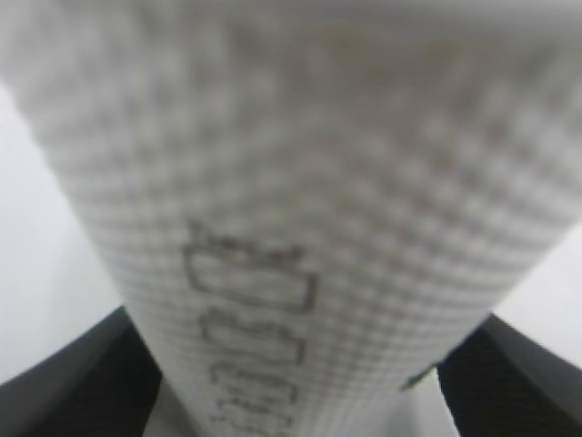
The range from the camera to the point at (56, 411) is 6.6 cm.
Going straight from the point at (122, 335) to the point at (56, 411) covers 2.3 cm.
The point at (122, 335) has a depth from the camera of 8.8 cm.
